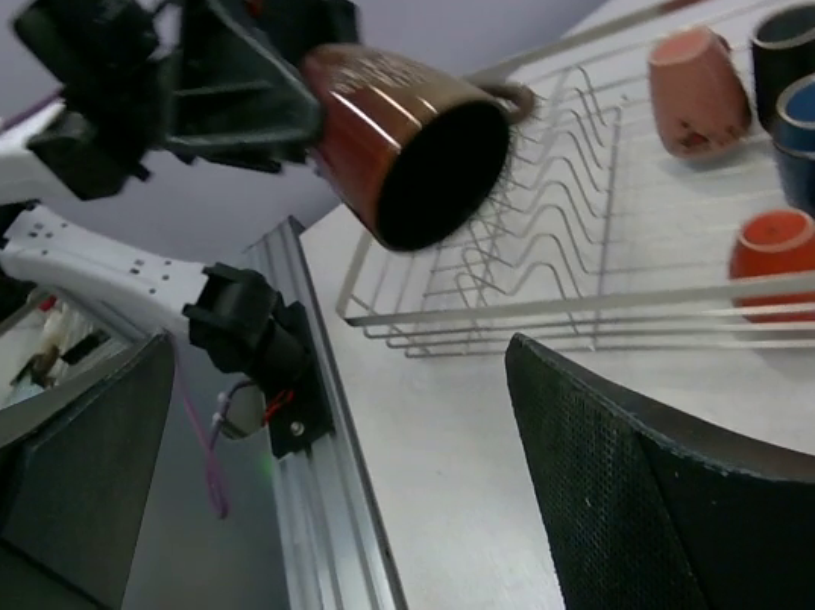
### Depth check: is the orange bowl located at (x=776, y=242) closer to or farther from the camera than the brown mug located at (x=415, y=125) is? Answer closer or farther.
farther

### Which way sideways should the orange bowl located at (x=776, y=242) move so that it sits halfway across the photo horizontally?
left

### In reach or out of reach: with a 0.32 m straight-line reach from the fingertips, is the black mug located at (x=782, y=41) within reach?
no

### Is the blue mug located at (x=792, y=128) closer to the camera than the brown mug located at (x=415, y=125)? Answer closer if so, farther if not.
farther

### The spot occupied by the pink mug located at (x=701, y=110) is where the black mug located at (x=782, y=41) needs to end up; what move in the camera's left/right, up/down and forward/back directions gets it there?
left 0.027 m, down 0.036 m, forward 0.048 m

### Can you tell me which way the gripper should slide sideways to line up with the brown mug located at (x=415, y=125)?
right

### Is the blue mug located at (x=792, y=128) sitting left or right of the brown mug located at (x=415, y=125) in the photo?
right

